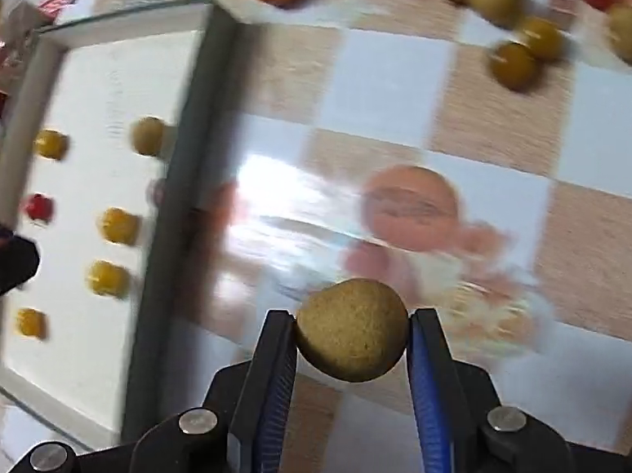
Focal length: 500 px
Which one is farther, camera-wise: the tray or the checkered table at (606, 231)? Answer: the tray
Straight-line distance, the tray at (189, 148) to the checkered table, in centimetres? A rough figure will do. Answer: 23 cm
How far back from the lens is the round tan fruit, in centimetres? A rough figure will do. Answer: 11 cm
